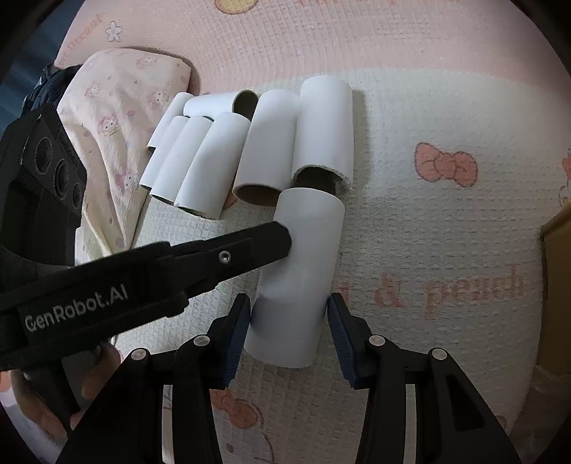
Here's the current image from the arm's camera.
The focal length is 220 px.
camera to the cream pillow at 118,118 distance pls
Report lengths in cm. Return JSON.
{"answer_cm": 20.9}
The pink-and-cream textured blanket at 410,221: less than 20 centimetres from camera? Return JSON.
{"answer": true}
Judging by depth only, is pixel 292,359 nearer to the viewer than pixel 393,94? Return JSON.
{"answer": true}
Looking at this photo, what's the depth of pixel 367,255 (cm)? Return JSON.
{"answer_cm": 13.6}
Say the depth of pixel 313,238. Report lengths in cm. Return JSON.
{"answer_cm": 11.0}
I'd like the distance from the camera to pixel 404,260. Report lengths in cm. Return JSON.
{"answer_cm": 12.6}
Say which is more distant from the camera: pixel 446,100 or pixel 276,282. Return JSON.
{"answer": "pixel 446,100"}
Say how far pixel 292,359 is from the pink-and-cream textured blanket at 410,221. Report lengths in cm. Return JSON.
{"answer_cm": 11.2}
